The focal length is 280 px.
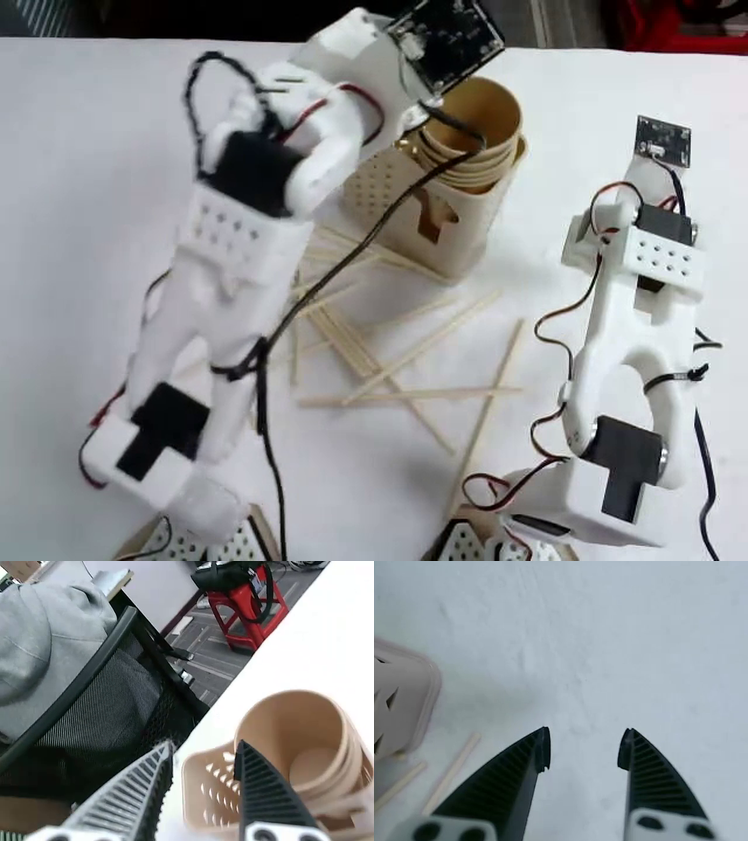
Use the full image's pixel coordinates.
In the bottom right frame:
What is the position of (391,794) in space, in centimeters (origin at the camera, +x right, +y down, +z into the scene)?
(-12.5, 6.9, 20.7)

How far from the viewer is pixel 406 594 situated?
0.649 feet

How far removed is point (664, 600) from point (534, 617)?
9.1cm

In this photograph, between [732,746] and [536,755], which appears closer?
[536,755]

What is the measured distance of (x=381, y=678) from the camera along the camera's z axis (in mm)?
142

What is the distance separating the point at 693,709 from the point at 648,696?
0.033 m

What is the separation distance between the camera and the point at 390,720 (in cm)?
15.7

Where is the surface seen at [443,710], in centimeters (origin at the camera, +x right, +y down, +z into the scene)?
(-8.4, 0.7, 20.2)

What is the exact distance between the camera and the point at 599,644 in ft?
0.637

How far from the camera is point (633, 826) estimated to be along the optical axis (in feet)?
0.245

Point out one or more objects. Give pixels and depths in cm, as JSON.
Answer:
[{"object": "basket", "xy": [394, 704], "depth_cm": 15.7}]

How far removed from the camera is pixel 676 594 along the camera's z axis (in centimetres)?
19.0

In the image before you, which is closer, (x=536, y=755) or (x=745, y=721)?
(x=536, y=755)

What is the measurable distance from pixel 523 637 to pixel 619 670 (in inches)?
2.81

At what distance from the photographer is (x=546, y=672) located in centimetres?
19.7

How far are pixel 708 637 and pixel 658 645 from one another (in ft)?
0.113

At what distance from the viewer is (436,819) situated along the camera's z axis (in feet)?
0.258
